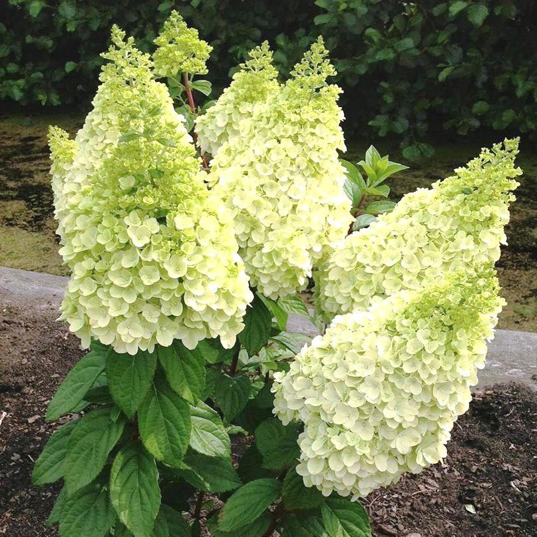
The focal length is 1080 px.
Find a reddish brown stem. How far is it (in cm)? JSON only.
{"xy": [194, 112], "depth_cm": 143.3}
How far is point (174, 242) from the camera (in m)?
0.944
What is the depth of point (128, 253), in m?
0.937
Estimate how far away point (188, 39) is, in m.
1.320
